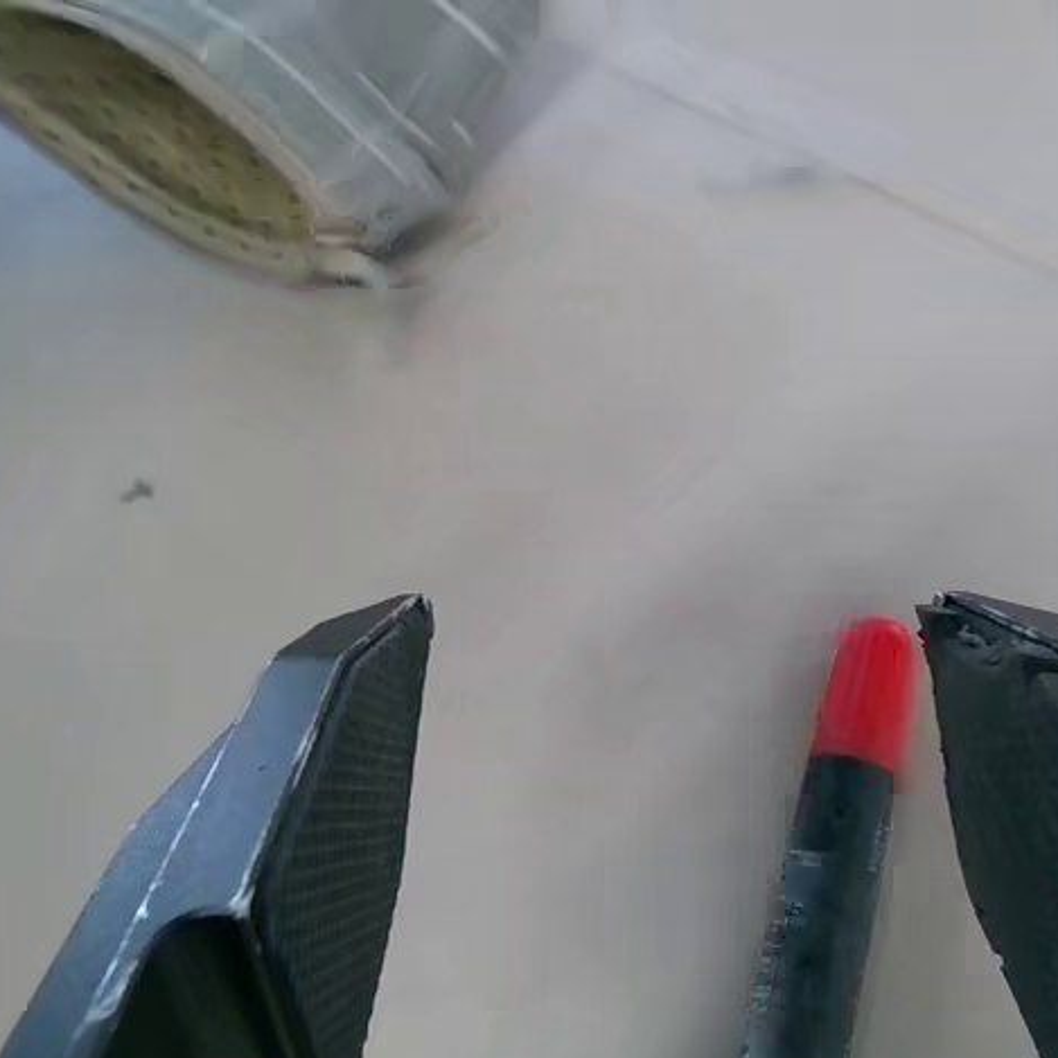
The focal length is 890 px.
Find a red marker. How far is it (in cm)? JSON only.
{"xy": [842, 770], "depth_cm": 15.8}
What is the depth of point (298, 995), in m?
0.06
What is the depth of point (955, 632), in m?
0.09
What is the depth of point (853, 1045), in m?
0.15
